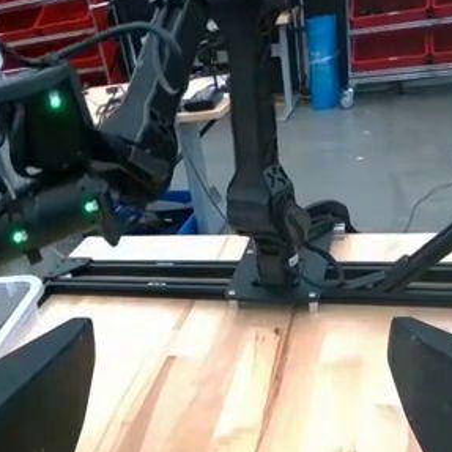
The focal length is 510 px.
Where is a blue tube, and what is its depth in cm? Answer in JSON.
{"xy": [323, 51], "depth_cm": 433.3}
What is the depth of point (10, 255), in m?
0.390
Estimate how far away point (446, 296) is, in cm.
62.1
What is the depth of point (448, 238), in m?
0.577
